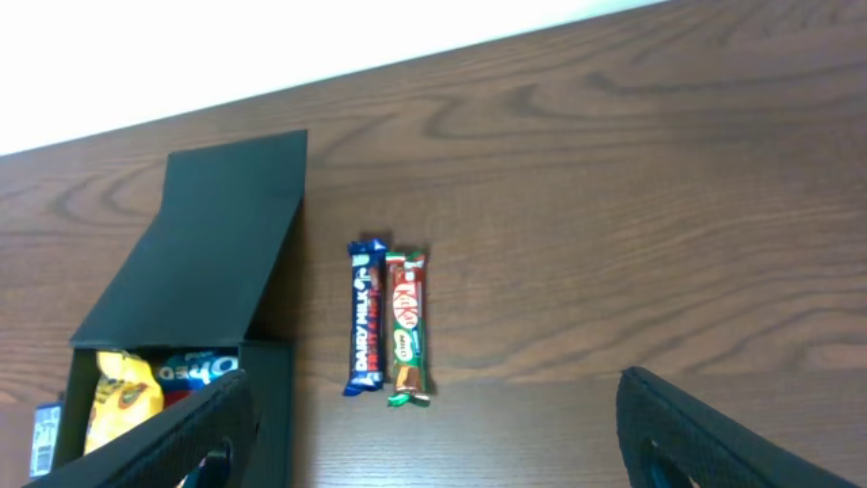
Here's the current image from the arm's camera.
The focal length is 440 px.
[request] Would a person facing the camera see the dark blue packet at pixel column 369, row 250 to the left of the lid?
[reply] yes
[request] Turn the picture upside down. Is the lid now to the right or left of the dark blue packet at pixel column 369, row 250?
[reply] right
